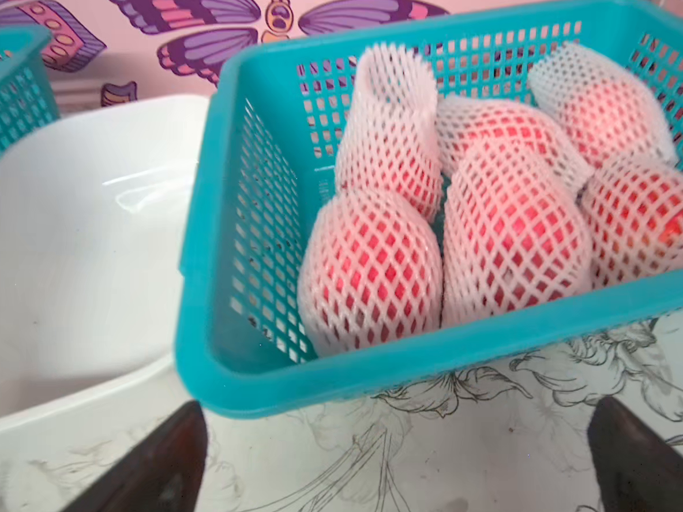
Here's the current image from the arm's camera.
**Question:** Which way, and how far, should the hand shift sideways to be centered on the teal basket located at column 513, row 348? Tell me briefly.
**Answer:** Close to 39mm right.

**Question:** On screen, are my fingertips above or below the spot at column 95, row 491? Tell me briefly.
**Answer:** The fingertips appear above the spot at column 95, row 491 in the photo.

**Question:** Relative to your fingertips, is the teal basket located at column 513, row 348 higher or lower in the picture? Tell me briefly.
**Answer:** The teal basket located at column 513, row 348 is higher in the picture.

